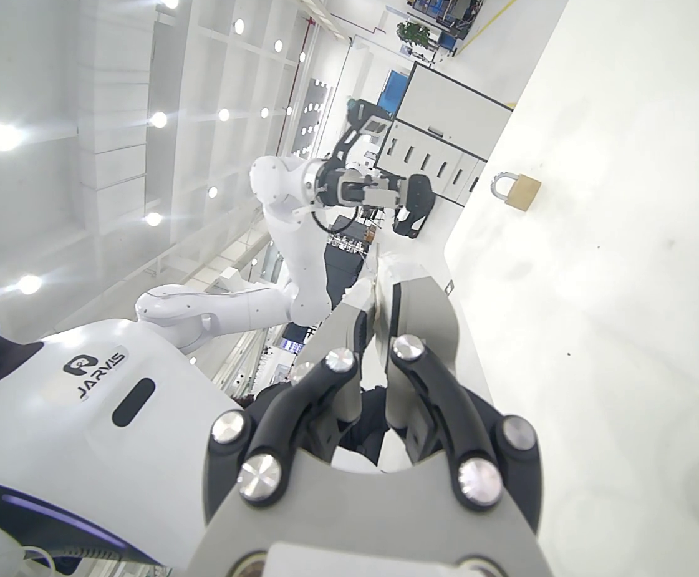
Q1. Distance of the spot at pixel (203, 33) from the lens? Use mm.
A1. Around 3507 mm.

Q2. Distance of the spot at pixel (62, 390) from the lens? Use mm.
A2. Around 344 mm.

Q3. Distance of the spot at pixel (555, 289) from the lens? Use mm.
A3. Around 302 mm.

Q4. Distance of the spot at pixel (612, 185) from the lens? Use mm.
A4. Around 264 mm.

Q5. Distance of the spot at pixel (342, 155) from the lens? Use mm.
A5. Around 454 mm.

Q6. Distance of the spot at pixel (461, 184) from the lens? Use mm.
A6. Around 1926 mm.

